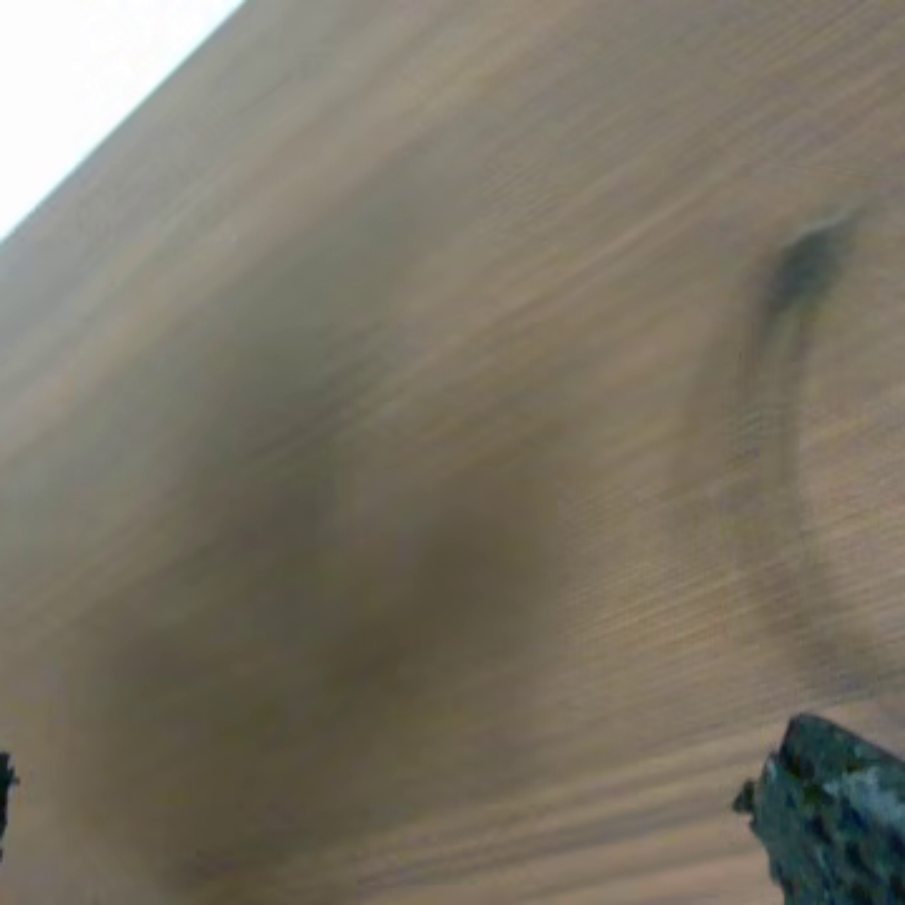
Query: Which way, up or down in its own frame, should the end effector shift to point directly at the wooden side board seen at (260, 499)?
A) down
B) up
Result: A) down
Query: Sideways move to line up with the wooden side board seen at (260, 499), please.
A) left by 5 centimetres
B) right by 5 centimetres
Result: A) left by 5 centimetres
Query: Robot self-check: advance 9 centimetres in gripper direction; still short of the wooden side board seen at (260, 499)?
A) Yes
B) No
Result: A) Yes
